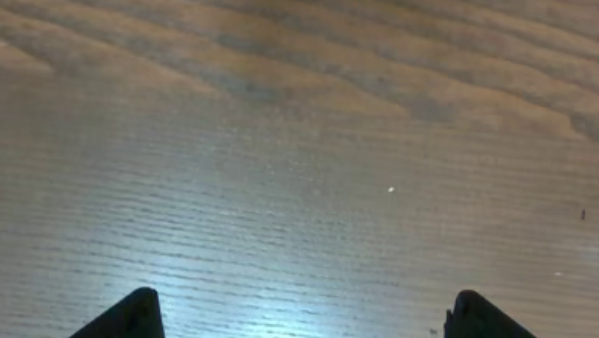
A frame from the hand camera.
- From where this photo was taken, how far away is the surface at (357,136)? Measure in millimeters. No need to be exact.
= 235
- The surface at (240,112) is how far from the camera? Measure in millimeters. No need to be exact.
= 229
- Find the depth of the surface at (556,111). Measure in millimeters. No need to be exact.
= 240
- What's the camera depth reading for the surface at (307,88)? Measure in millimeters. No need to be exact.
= 229
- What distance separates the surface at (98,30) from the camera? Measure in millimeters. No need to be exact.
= 219
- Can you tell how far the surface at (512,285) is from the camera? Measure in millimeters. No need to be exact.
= 251
